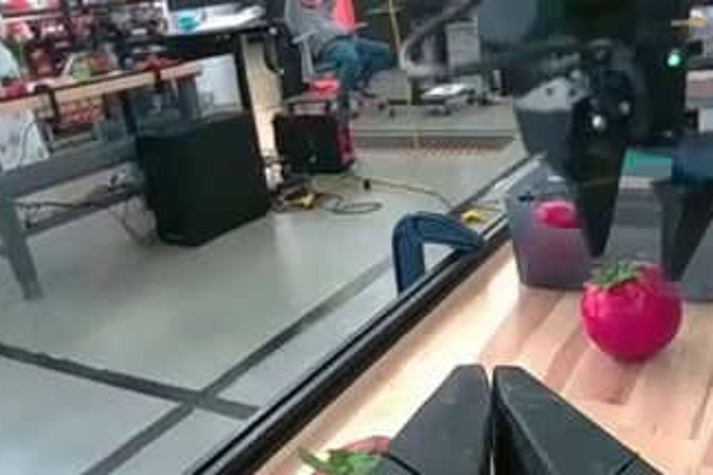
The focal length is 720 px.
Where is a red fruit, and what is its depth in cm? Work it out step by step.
Pixel: (632, 306)
Opposite edges: (582, 311), (681, 311)
Apparent size = 681 - 582 = 99 px
True size ~ 6.5 cm
Distance = focal length * true size / apparent size = 720 * 6.5 / 99 = 47.3 cm
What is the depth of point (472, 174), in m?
4.430
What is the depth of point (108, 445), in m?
2.076
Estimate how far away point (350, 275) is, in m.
3.146
